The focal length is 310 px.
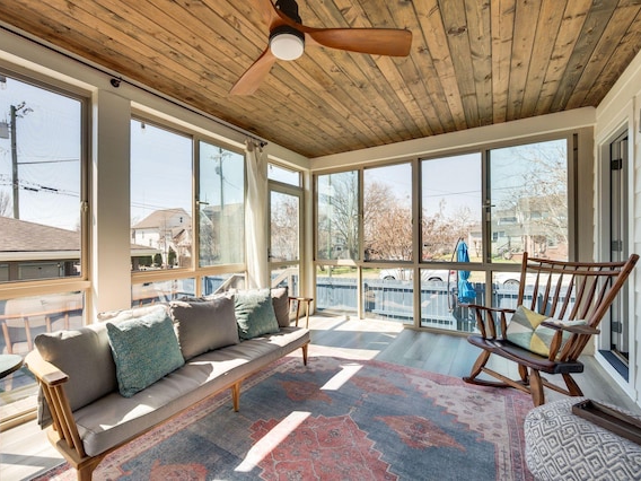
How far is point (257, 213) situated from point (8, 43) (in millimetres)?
2414

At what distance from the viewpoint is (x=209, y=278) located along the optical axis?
348 cm

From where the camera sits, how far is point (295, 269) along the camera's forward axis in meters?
4.89

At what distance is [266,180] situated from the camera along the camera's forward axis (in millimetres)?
4087

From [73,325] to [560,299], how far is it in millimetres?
4702

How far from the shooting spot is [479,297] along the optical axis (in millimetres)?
3996

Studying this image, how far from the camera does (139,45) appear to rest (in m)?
2.21

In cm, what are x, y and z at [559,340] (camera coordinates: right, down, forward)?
(154, 65, 207)

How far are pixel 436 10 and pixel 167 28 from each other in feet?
5.63

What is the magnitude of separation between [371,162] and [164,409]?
157 inches

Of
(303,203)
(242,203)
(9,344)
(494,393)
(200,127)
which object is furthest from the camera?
(303,203)

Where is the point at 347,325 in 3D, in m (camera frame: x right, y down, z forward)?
(0.37, 1.21, 4.49)

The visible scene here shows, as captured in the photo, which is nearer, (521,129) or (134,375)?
(134,375)

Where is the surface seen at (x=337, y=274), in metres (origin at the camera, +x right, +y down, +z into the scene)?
(0.28, 0.55, 5.02)

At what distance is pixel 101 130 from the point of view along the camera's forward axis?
8.01 feet

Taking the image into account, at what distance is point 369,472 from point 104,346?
64.2 inches

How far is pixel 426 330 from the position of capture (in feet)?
14.0

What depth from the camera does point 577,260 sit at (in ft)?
11.2

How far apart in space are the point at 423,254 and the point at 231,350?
293 cm

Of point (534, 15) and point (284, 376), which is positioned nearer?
point (534, 15)

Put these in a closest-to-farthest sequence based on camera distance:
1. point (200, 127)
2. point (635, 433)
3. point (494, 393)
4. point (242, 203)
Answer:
1. point (635, 433)
2. point (494, 393)
3. point (200, 127)
4. point (242, 203)

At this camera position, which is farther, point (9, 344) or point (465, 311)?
point (465, 311)

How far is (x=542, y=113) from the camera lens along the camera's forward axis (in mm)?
3554
